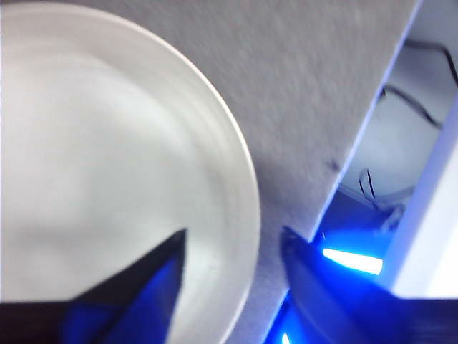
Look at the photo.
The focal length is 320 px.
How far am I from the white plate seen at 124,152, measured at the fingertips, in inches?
3.7 inches

